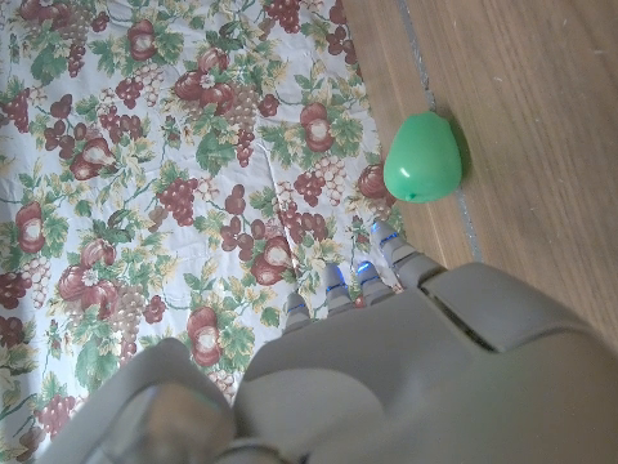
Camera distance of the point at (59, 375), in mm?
554 mm
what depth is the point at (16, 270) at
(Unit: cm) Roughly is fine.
60 cm
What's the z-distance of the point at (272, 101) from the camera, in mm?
590 mm
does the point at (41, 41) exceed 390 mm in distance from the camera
yep
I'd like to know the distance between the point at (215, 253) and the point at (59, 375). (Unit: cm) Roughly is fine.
34 cm
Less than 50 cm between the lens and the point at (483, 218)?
yep
